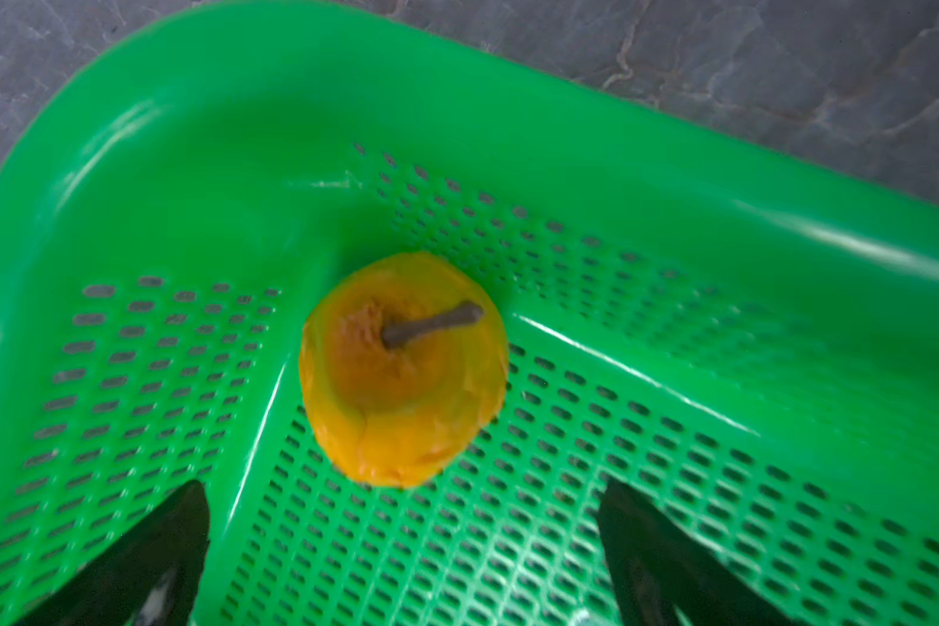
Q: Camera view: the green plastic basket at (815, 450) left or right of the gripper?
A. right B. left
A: A
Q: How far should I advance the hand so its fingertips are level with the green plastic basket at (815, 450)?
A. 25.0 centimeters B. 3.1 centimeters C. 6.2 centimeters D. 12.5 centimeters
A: B
